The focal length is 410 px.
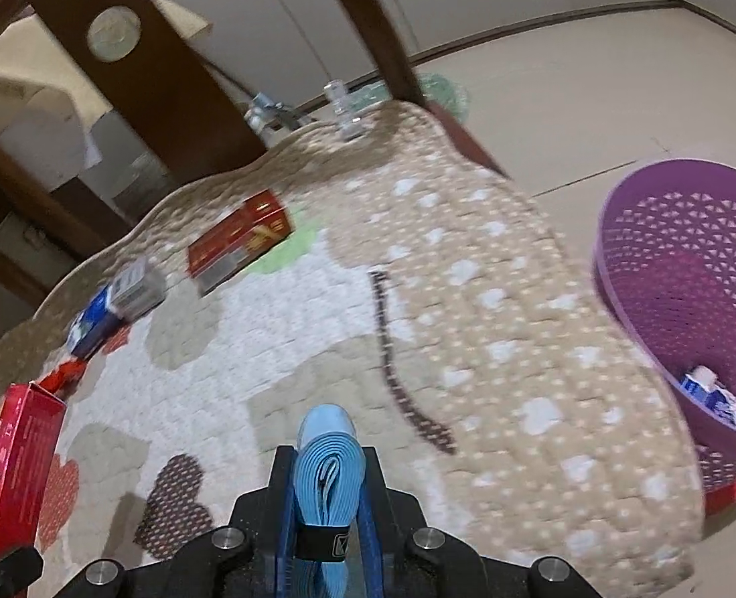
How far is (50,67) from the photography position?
0.298m

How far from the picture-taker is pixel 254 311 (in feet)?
0.910

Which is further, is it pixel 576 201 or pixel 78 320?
pixel 576 201

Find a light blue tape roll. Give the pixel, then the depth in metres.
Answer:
[328,491], 0.094 metres

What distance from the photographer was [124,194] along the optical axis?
1.186m

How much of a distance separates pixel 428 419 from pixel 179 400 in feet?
0.575

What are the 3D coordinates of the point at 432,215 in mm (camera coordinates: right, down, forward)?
(42, -54, 262)

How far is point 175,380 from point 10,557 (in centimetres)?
18.4

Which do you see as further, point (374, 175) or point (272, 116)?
point (272, 116)

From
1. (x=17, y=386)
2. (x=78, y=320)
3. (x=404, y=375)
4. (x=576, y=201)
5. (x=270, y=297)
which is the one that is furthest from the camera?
(x=576, y=201)

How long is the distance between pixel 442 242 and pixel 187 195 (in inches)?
10.27

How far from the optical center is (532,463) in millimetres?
148

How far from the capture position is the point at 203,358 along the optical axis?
27.2cm

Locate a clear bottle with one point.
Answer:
[338, 104]

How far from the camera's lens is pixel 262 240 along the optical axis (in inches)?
12.22

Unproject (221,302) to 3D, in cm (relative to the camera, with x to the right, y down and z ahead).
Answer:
(-11.0, 0.1, 29.8)

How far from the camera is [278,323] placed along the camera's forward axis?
10.33 inches

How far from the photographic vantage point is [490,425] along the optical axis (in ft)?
0.546

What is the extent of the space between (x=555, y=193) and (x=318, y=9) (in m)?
1.044
